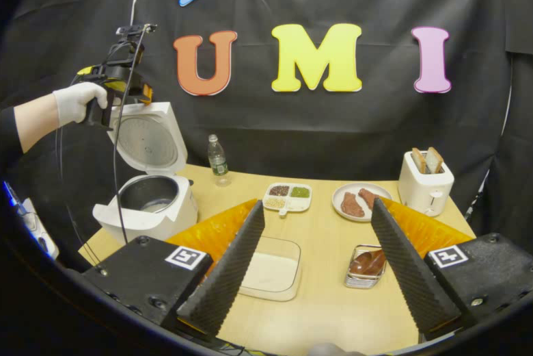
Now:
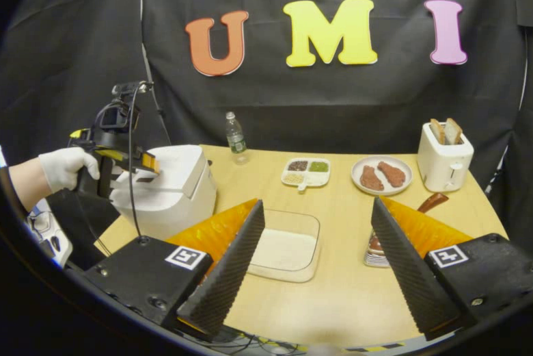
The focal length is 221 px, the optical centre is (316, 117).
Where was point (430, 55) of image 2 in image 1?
[414, 84]
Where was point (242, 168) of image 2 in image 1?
[224, 190]
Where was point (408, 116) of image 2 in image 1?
[390, 144]
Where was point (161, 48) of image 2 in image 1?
[148, 62]
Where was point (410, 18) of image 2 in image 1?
[396, 46]
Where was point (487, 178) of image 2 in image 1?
[468, 202]
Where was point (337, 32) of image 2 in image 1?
[324, 58]
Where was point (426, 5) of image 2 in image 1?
[412, 32]
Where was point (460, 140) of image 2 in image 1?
[441, 169]
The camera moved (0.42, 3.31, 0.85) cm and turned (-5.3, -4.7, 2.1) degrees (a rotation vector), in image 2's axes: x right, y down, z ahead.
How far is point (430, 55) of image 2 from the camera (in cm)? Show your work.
Same point in image 1: (414, 84)
Lens distortion: too large to triangulate
Depth ≈ 76.6 cm
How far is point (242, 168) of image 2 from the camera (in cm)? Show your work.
Same point in image 1: (224, 190)
Lens distortion: too large to triangulate
Depth ≈ 77.0 cm
